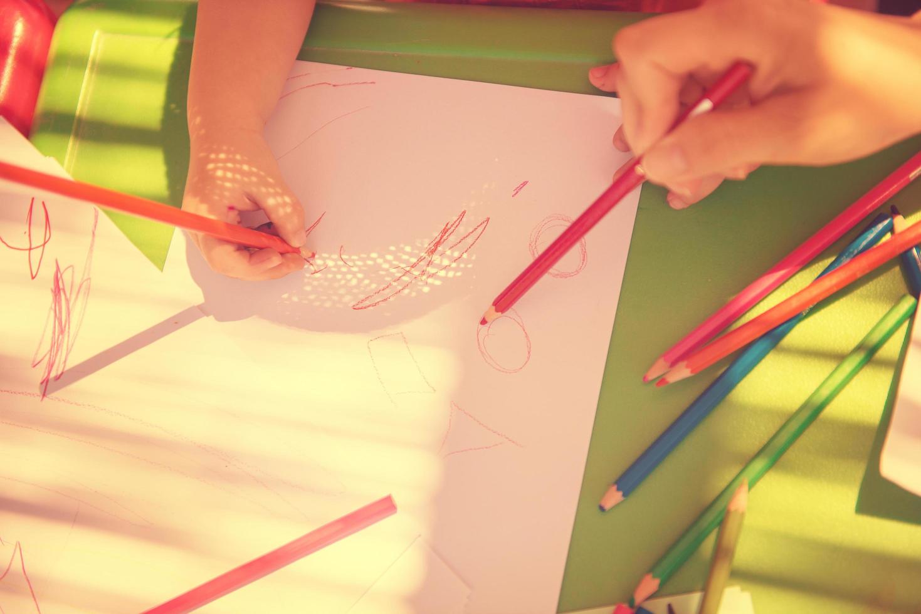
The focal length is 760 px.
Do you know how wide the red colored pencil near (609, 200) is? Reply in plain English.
The real width of the red colored pencil near (609, 200) is roughly 0.6 cm.
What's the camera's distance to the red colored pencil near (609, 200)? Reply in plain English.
The image puts the red colored pencil near (609, 200) at a depth of 30.0 cm.
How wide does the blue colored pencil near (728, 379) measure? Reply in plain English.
A grasp on the blue colored pencil near (728, 379) requires a jaw opening of about 0.8 cm.
